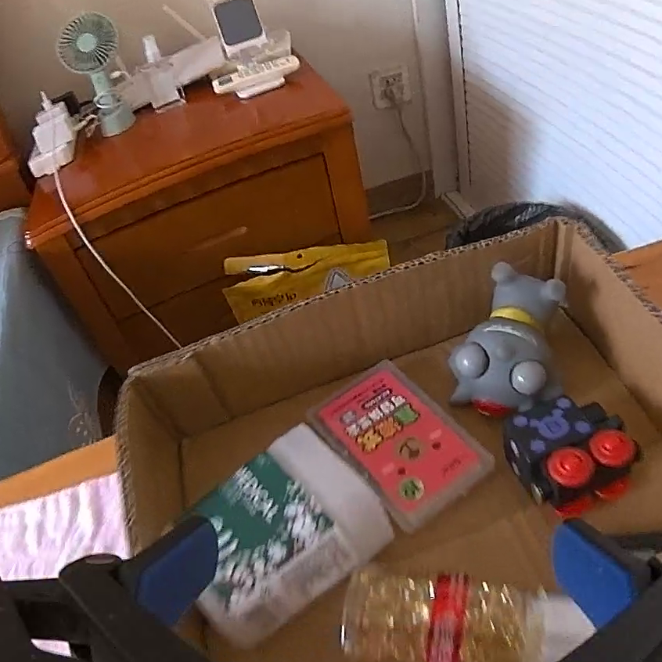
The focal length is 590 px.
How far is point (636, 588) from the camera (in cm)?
9.9
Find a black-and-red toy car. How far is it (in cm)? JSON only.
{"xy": [569, 453], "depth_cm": 24.3}
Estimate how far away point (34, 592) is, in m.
0.08
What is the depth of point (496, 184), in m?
1.17
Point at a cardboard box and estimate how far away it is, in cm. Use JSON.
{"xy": [199, 410], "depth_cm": 30.3}
